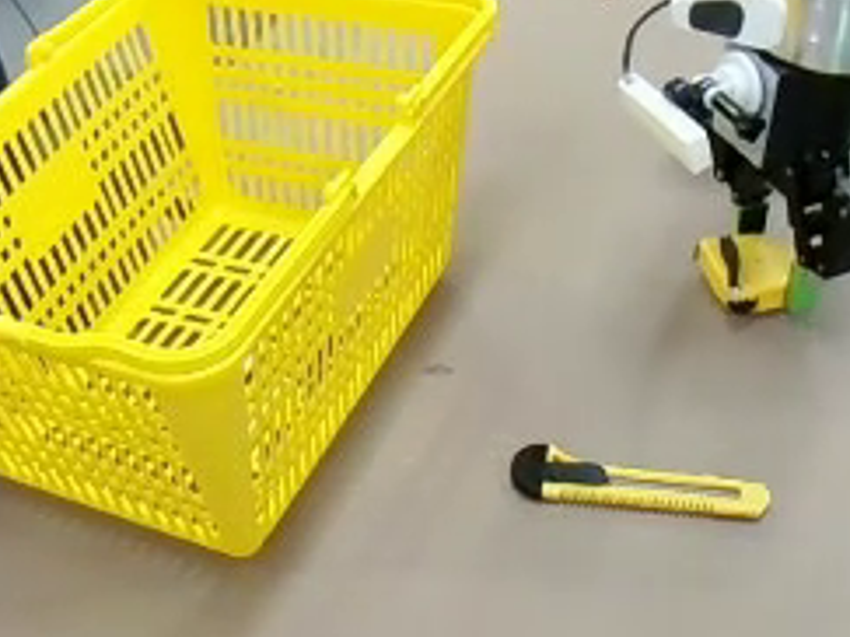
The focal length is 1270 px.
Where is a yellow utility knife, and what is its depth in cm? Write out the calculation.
Pixel: (550, 474)
Edge pixels: (511, 467), (763, 513)
Size in the image = √((763 - 511)² + (513 - 467)²) = 256 px
Actual size ≈ 14.2 cm
Depth = focal length · actual size / size in the image = 1270 · 14.2 / 256 = 70.4 cm
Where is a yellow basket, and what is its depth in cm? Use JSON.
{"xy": [152, 264], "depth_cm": 84.7}
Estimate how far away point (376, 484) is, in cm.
72.2
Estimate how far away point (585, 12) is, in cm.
105.2
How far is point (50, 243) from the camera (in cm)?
75.5
